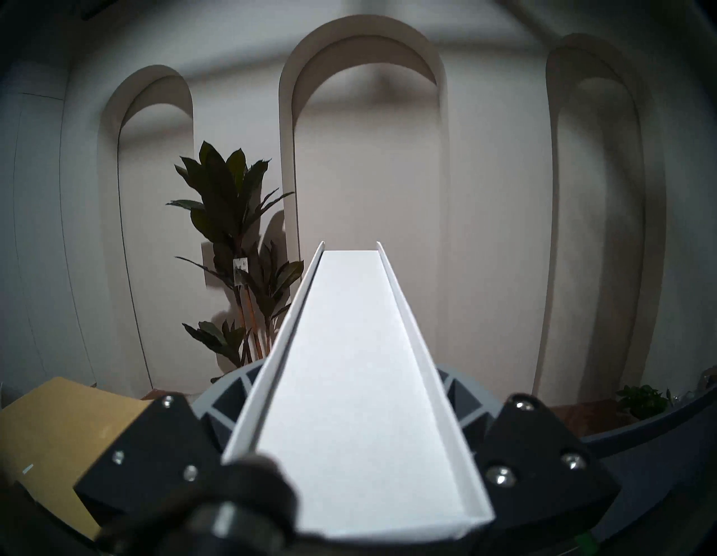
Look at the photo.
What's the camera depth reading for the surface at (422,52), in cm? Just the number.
123
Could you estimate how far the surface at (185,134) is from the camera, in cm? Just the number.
150
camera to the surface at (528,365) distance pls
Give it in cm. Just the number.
132
